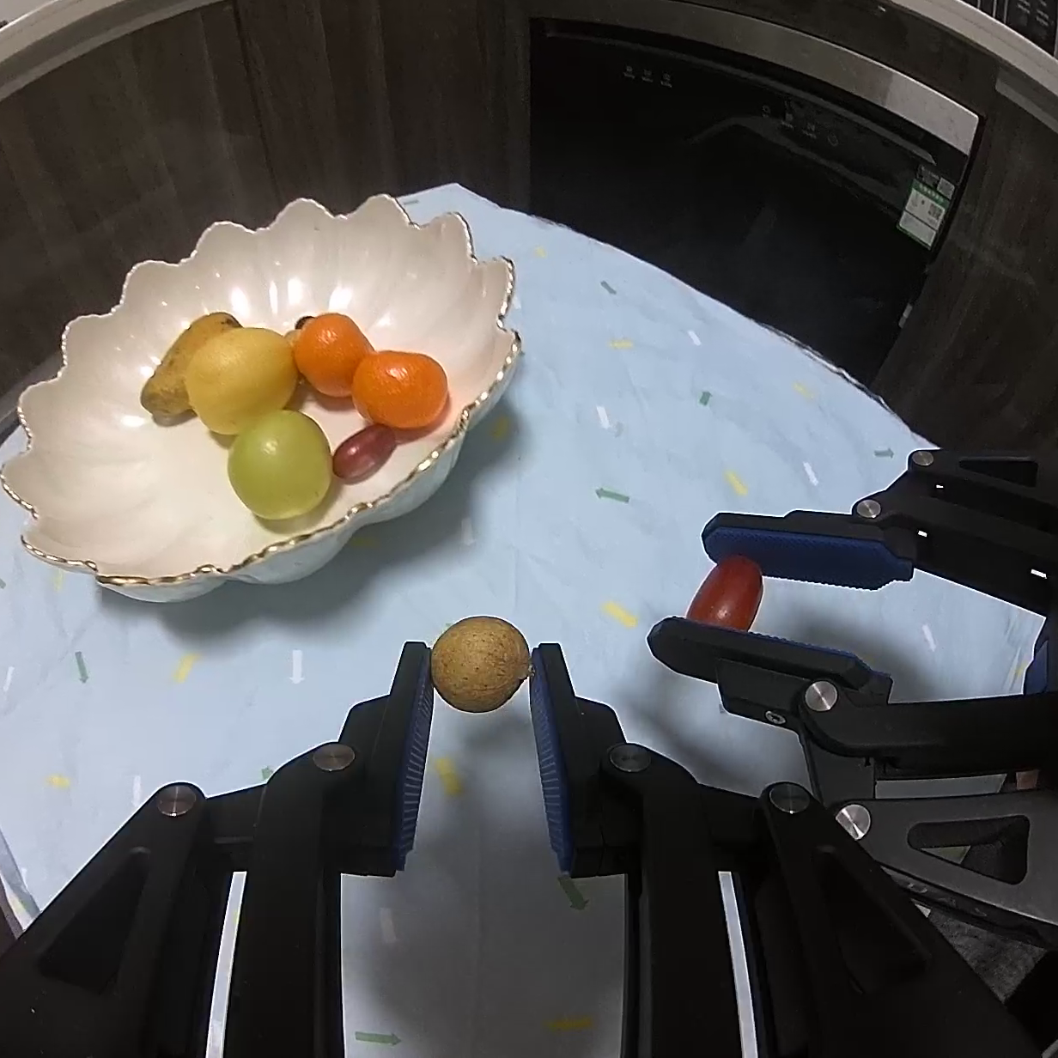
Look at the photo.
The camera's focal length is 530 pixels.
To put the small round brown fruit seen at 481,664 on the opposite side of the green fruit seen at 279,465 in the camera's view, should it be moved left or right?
left
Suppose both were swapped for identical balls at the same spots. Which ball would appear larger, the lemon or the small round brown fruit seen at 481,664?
the small round brown fruit
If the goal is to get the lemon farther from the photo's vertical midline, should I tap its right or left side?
right
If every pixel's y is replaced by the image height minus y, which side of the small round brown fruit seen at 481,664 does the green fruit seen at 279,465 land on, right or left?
left
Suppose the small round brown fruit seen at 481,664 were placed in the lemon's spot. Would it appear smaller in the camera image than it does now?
yes
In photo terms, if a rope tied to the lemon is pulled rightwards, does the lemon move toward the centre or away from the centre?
toward the centre
